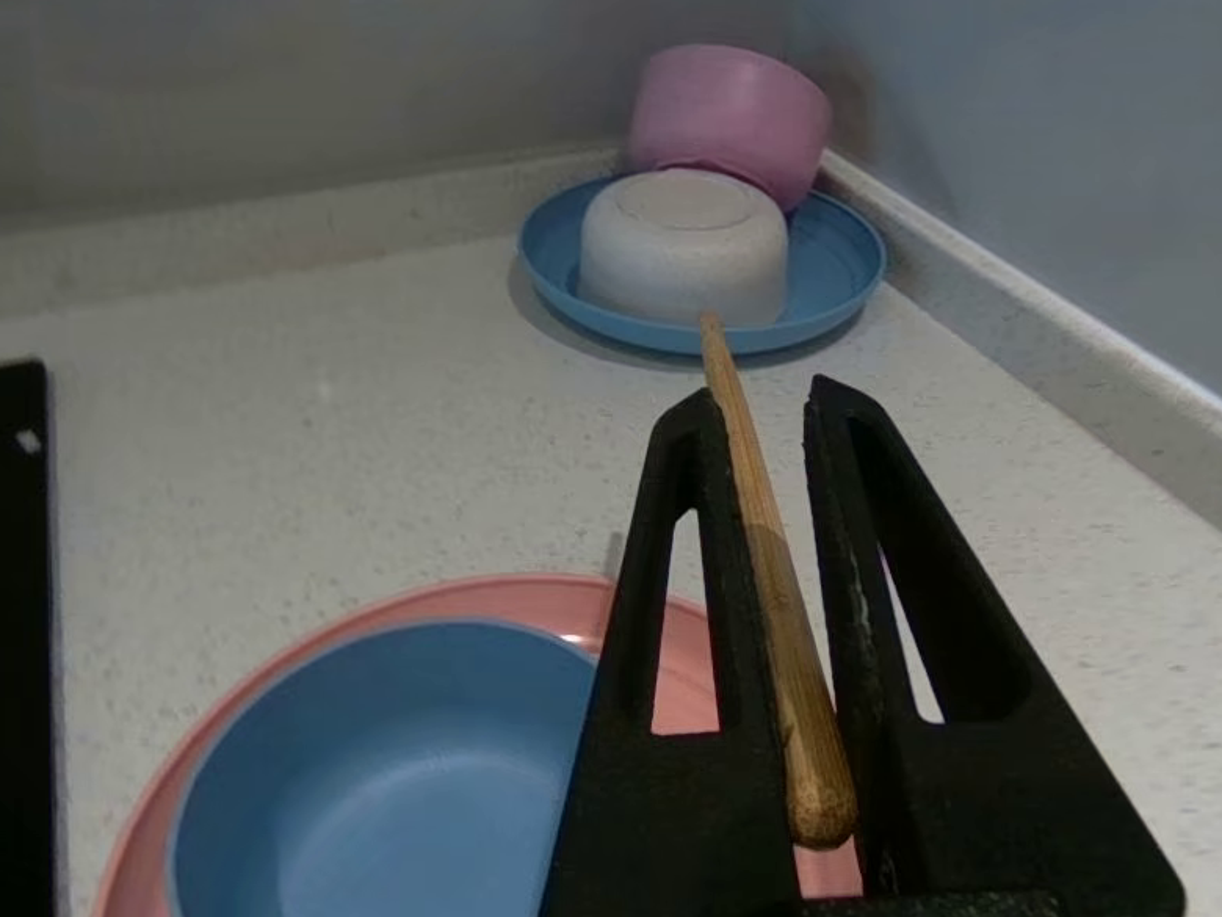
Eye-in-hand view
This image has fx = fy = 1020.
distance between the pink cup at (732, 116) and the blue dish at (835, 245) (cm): 10.3
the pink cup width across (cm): 6.3
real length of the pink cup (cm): 10.3
